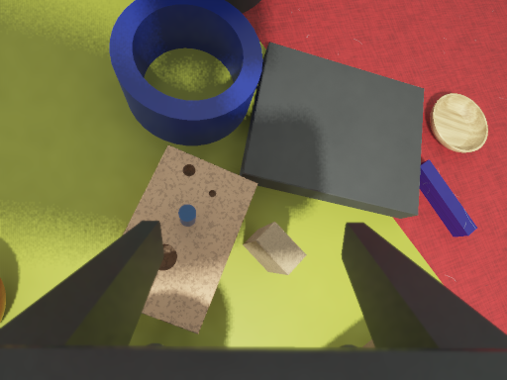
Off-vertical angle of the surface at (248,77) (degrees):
90
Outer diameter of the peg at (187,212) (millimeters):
10
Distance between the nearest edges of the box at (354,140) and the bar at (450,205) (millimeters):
6
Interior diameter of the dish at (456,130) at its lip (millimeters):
56
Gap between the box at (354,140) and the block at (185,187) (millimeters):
5
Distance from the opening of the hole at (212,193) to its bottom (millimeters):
9
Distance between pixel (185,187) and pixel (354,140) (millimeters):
142
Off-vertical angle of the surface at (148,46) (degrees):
0
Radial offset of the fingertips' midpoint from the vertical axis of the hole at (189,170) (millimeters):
59
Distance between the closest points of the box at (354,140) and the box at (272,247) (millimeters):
35
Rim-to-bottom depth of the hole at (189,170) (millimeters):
16
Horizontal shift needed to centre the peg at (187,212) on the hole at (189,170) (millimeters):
34
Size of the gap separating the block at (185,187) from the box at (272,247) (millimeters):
10
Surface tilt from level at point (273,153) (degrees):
0
